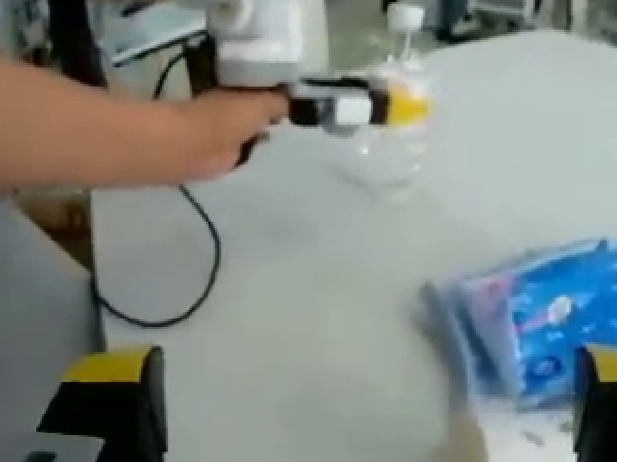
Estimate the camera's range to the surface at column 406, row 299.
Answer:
about 29.1 centimetres
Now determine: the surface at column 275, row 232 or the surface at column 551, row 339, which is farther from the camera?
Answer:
the surface at column 275, row 232
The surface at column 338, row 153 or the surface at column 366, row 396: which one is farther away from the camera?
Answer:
the surface at column 338, row 153
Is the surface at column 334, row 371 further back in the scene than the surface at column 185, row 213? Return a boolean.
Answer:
false
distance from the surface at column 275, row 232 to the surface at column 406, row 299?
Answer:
about 14.1 centimetres
